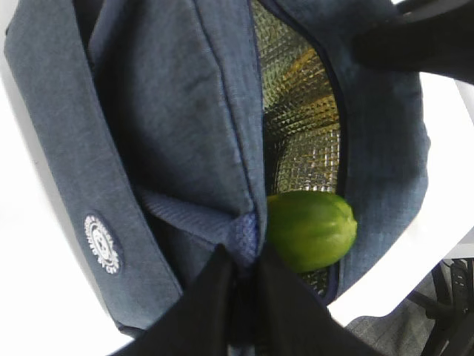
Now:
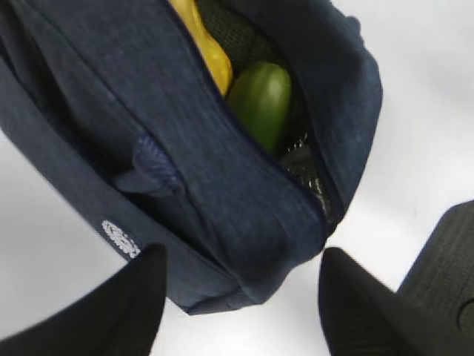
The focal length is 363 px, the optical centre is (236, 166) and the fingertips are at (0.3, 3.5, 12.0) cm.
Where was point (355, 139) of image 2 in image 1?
[378, 235]
